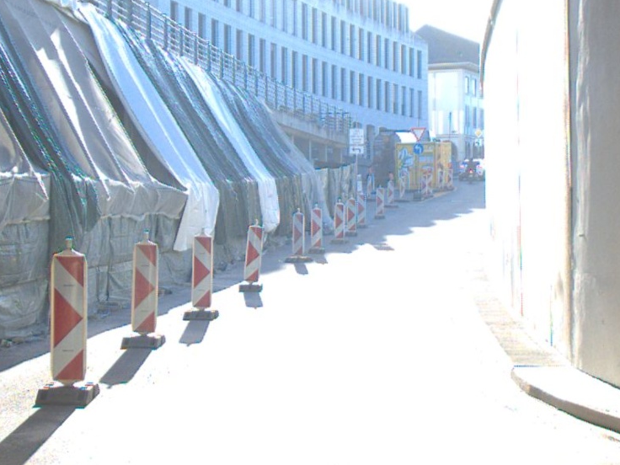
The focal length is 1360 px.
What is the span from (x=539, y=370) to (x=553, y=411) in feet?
6.16

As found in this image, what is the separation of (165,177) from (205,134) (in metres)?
6.52

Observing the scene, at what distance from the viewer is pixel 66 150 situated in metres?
20.1

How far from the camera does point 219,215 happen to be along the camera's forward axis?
3097 centimetres

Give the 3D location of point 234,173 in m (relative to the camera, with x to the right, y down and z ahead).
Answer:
(-1.90, -1.42, 34.21)

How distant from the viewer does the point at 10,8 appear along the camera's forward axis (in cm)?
2105

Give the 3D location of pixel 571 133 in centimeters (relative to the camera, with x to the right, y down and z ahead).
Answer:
(263, -95, 1367)

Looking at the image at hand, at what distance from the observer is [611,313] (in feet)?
39.6

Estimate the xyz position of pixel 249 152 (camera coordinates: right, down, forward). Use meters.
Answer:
(-1.77, -2.24, 39.90)

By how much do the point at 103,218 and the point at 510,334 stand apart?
22.8ft

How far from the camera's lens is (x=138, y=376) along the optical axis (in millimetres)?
13315

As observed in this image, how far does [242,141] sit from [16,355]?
82.9ft

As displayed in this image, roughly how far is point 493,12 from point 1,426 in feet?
54.9

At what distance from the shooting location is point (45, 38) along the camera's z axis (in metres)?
22.6

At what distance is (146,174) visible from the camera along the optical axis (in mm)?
24527

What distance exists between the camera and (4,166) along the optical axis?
1643cm

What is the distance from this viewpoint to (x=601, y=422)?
34.5 feet
